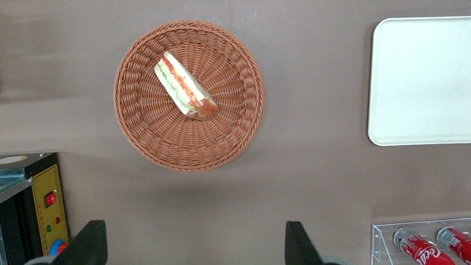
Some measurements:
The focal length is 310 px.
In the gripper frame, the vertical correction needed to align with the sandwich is 6.2 cm up.
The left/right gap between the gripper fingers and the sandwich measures 4.7 cm to the left.
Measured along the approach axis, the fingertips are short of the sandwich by 39.0 cm.
